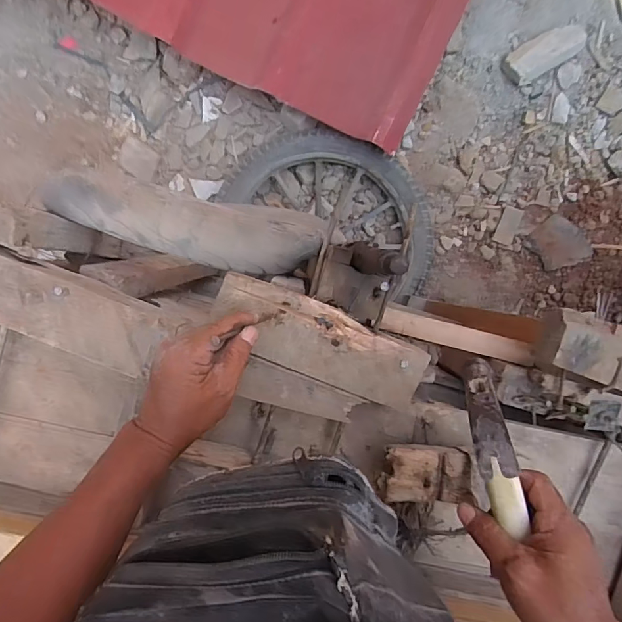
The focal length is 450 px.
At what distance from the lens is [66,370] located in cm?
50.7

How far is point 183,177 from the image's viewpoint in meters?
1.165

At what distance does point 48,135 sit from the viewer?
3.653 ft

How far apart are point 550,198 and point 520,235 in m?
0.120

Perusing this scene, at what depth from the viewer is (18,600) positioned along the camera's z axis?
28.8cm

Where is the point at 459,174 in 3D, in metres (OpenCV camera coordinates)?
(0.383, -0.351, 1.150)

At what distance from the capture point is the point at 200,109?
3.760ft

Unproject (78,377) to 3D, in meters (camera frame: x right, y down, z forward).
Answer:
(-0.262, 0.075, 0.505)

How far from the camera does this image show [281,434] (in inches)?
20.55

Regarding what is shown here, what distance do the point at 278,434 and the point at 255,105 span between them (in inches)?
36.23

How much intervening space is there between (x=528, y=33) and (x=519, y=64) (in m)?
0.087

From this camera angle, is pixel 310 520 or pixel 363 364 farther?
pixel 363 364

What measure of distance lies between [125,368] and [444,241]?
92.2 centimetres

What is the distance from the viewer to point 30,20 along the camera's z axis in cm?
109.9

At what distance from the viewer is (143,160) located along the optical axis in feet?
3.758

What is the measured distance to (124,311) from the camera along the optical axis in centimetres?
45.7

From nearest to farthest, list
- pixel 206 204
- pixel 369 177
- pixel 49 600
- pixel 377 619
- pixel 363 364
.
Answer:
pixel 377 619
pixel 49 600
pixel 363 364
pixel 206 204
pixel 369 177

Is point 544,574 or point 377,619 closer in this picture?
point 377,619

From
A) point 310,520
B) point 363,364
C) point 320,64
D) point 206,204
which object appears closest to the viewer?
point 310,520

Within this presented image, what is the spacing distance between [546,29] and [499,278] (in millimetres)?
626

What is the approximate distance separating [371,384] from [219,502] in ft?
0.752

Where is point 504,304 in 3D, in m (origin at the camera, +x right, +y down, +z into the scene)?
(0.521, -0.019, 1.205)

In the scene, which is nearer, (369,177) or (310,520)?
(310,520)
